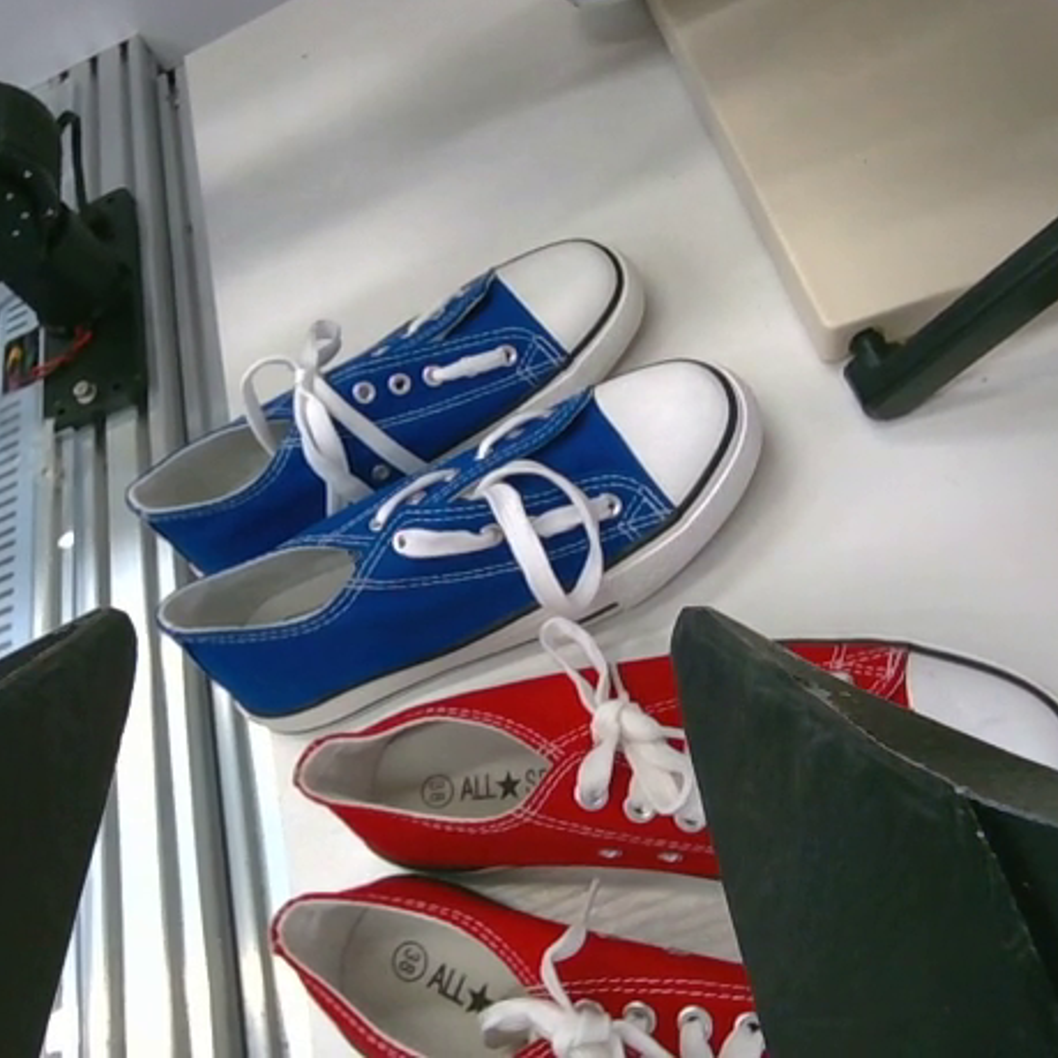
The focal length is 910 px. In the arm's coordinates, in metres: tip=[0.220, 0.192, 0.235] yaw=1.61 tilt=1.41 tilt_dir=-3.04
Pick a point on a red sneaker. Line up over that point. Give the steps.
Red sneaker: pixel (420, 966)
Spot straight below the gripper: (571, 820)
Offset right in the picture ≈ -0.066 m
Offset up in the picture ≈ -0.036 m
Picture right, in the arm's axes = (cos(yaw), sin(yaw)) = (cos(1.61), sin(1.61)) = (-0.039, 0.999)
Picture up, in the arm's axes = (-sin(yaw), cos(yaw)) = (-0.999, -0.039)
Move = offset right * picture right + offset up * picture up = -0.066 * (-0.039, 0.999) + (-0.036) * (-0.999, -0.039) = (0.039, -0.065) m
Target = tip + move = (0.220, 0.192) + (0.039, -0.065) = (0.259, 0.127) m
Distance to move = sqrt(0.039^2 + (-0.065)^2) = 0.076 m
Already lined up (within 0.02 m)? 0.076 >= 0.02, so no
